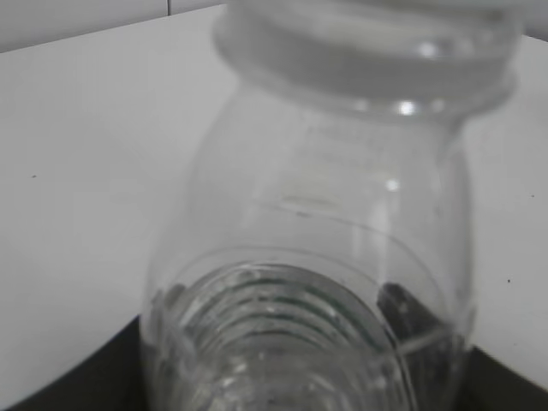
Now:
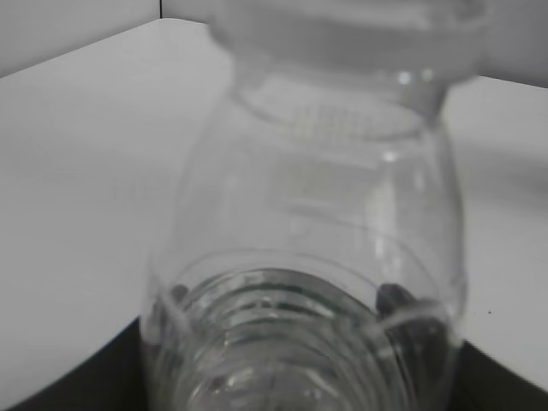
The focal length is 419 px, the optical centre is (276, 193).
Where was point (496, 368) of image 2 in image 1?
on the gripper
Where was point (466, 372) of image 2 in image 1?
on the gripper
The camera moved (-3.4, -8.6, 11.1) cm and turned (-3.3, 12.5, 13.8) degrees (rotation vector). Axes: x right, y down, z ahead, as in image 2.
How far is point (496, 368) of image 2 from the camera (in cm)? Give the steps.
Same point in image 1: it moves with the camera, so can't triangulate
Depth by eye ~ 7.8 cm
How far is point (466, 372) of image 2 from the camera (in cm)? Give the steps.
Same point in image 1: it moves with the camera, so can't triangulate
Depth by eye ~ 7.6 cm
